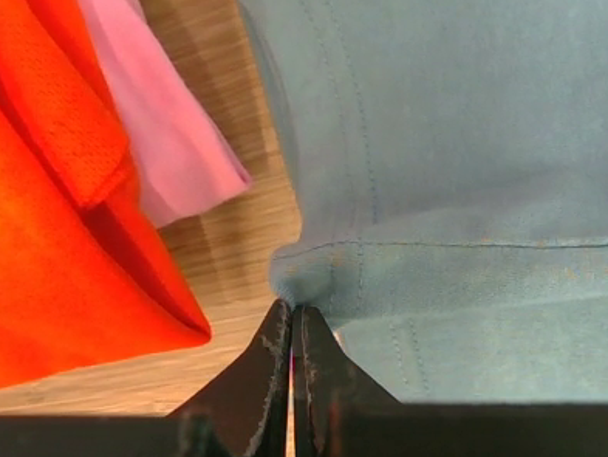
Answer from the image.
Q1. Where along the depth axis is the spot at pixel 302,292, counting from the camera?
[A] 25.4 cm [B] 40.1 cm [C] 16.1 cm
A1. [C]

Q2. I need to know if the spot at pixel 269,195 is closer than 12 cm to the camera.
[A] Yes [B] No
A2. [B]

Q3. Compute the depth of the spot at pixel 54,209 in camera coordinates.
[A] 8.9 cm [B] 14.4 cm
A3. [B]

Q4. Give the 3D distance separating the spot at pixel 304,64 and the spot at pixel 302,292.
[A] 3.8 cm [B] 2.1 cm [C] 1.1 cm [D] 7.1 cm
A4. [D]

